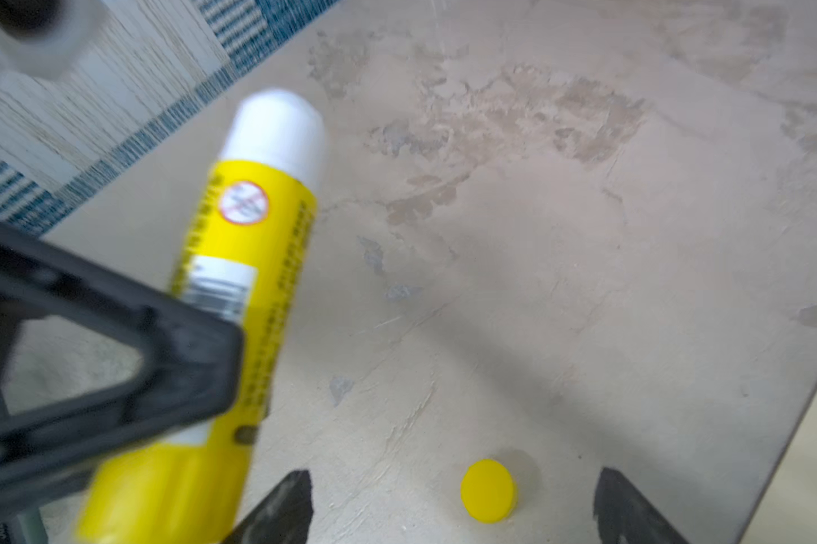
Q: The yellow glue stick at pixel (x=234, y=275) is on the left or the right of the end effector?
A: Pretty sure it's left.
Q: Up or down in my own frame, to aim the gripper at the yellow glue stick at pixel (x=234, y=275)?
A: It's up in the gripper's frame.
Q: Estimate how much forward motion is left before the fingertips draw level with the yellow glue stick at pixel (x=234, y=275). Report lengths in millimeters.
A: 10 millimeters along the approach axis.
